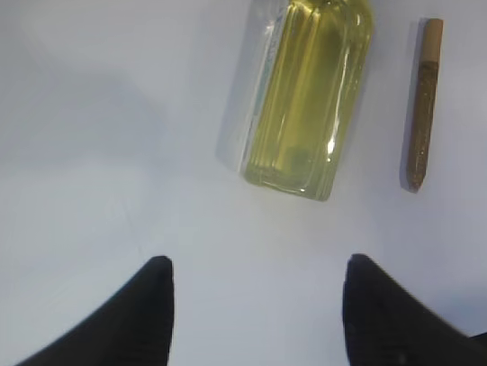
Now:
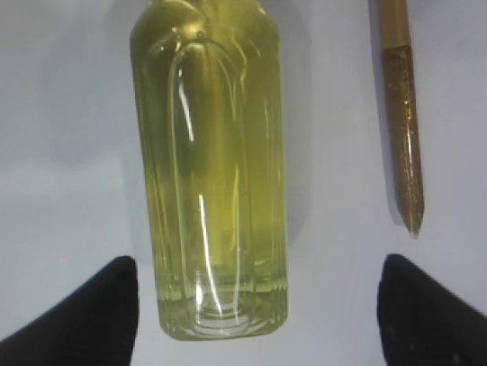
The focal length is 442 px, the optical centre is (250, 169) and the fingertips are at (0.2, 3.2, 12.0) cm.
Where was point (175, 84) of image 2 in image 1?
[308, 27]
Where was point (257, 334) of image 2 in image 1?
[307, 197]
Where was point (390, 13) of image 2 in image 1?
[431, 40]
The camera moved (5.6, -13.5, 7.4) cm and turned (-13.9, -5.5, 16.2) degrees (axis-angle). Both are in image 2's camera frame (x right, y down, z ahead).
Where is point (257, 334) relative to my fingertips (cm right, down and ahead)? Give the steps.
Match in image 1: (307, 197)
Lens distortion: small
Corrected for the turn = (307, 197) rotated by (13.9, 5.5, -16.2) degrees = (342, 66)
Parallax in y = 66 - 334 = -268 px
Pixels from centre = 66 - 169 = -103 px
Depth = (focal length · move down - pixels from centre · move ahead) / parallax = (442 · (-13.5) - (-103) · 7.4) / (-268) = (-5967 - (-762.2)) / (-268) = -5204.8 / (-268) = 19.4 cm
Right of the camera = (x - centre x) · depth / focal length = (257 - 250) · 19.4 / 442 = 0.3 cm
Down from the camera = (y - centre y) · depth / focal length = (334 - 169) · 19.4 / 442 = 7.2 cm
From the fingertips = (right, down, depth) - fingertips = (0.3, 7.2, 19.4) - (0.2, 3.2, 12.0) = (0.1, 4.0, 7.4) cm
Between the fingers? no
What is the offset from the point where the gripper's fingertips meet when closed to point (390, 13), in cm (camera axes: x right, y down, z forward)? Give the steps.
Match in image 1: (431, 40)
Lens distortion: small
Corrected for the turn = (431, 40) rotated by (13.9, 5.5, -16.2) degrees = (441, -159)
Parallax in y = -159 - 13 = -172 px
Pixels from centre = -159 - 169 = -328 px
Depth = (focal length · move down - pixels from centre · move ahead) / parallax = (442 · (-13.5) - (-328) · 7.4) / (-172) = (-5967 - (-2427.2)) / (-172) = -3539.8 / (-172) = 20.6 cm
Right of the camera = (x - centre x) · depth / focal length = (390 - 250) · 20.6 / 442 = 6.5 cm
Down from the camera = (y - centre y) · depth / focal length = (13 - 169) · 20.6 / 442 = -7.3 cm
From the fingertips = (right, down, depth) - fingertips = (6.5, -7.3, 20.6) - (0.2, 3.2, 12.0) = (6.3, -10.5, 8.6) cm
Between the fingers? no
